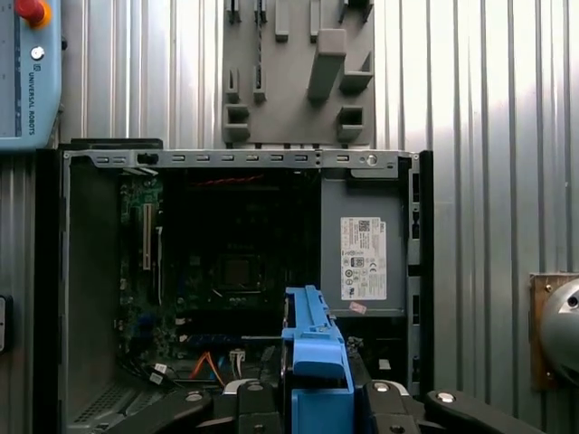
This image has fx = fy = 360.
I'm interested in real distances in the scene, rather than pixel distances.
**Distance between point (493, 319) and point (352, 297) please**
28.1 cm

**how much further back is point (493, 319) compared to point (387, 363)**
15.4 cm

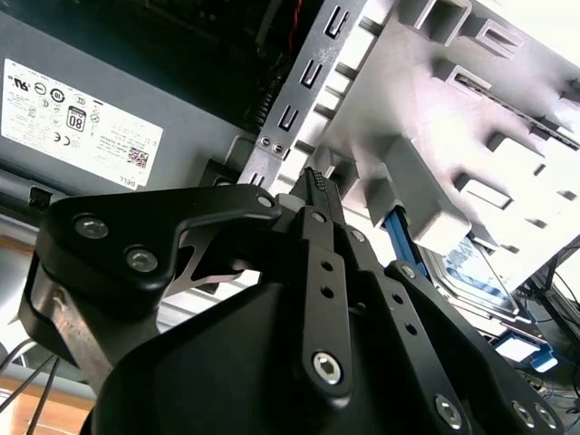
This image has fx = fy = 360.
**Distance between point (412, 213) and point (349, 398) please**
20.3 cm

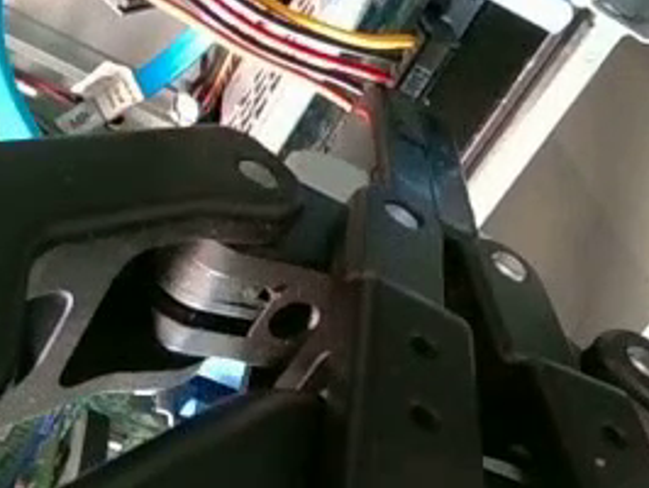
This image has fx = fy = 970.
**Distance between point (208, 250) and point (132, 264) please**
0.9 cm

